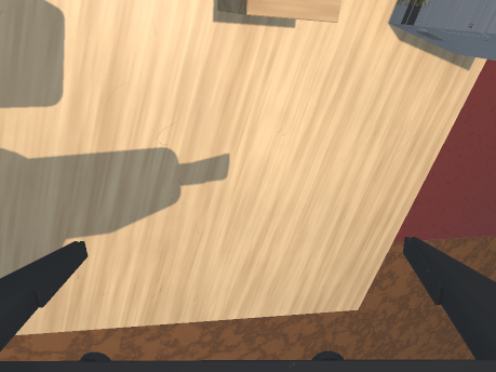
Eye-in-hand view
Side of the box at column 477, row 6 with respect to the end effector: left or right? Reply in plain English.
Right, judging by the image.
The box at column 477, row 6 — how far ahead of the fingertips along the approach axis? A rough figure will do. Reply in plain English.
Something like 126 millimetres.
